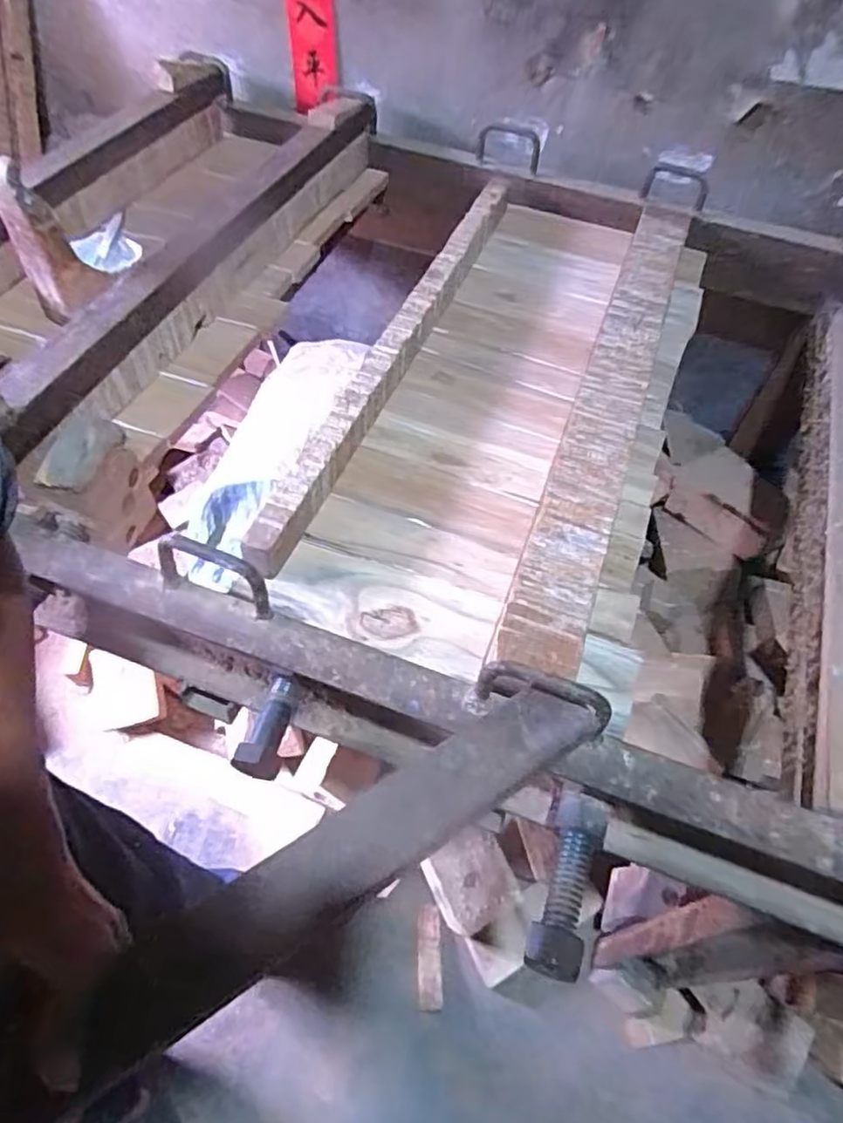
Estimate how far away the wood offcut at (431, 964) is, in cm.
112.8
